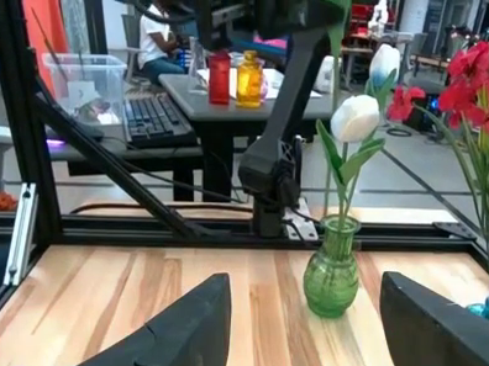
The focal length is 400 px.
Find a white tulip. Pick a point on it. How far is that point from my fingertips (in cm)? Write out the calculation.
Where the fingertips would meet: pixel (308, 291), depth: about 10.9 cm
White tulip: pixel (355, 117), depth: about 33.7 cm
Ahead = object depth - fingertip depth = 33.7 - 10.9 = 22.8 cm
Right of the fingertips: about 6.2 cm
Down from the fingertips: about -10.9 cm
Total distance = sqrt(ahead^2 + right^2 + down^2) = sqrt(22.8^2 + 6.2^2 + (-10.9)^2) = 26.0 cm
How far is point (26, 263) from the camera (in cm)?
58.2
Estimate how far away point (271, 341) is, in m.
0.50
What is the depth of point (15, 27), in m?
0.50
